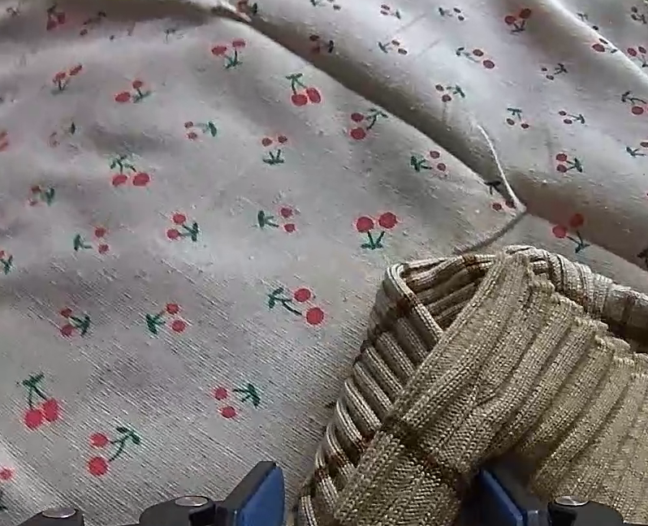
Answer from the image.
The picture puts pixel (211, 322) at a depth of 7.5 inches.
Looking through the camera, pixel (129, 54) is about 9.9 inches away.
The direct distance between pixel (421, 79) and pixel (457, 347) works out to 5.4 inches.
From the camera's viewpoint, the farther of pixel (434, 493) and pixel (10, 425) is pixel (10, 425).
Seen from the camera, of pixel (457, 347) and pixel (421, 79) the further one is pixel (421, 79).
